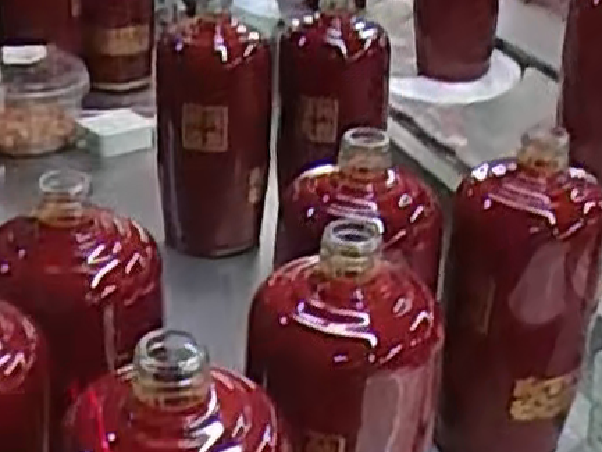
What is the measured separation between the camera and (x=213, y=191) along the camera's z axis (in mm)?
806

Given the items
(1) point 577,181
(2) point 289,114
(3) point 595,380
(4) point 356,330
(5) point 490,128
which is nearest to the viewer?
(4) point 356,330

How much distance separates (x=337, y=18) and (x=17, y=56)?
1.083ft

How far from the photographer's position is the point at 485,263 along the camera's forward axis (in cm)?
57.1

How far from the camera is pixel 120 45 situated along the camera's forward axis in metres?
1.14

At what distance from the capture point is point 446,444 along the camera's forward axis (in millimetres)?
625

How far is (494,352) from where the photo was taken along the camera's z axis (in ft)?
1.95

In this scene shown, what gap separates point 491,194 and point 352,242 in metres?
0.16

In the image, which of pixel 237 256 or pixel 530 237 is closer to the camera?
pixel 530 237

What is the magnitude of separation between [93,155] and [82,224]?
1.789 feet

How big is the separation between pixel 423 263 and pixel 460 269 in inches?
1.15

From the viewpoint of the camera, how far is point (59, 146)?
0.97m

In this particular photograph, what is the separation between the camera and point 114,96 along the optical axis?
1092 millimetres

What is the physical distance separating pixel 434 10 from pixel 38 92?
1.391ft

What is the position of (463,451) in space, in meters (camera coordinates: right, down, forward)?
(0.094, 0.130, 0.620)

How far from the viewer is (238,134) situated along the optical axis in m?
0.81

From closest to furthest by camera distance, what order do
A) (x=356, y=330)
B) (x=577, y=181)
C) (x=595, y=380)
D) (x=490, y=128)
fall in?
(x=356, y=330), (x=577, y=181), (x=595, y=380), (x=490, y=128)

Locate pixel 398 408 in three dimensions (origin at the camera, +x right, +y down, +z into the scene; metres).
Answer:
(0.040, 0.075, 0.444)

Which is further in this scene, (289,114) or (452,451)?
(289,114)

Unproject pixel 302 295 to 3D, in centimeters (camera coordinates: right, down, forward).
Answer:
(0.1, 2.9, 45.2)

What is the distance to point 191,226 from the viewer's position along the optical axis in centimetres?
81.4

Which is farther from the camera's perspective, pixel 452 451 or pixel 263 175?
pixel 263 175

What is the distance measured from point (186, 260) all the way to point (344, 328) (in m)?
0.40
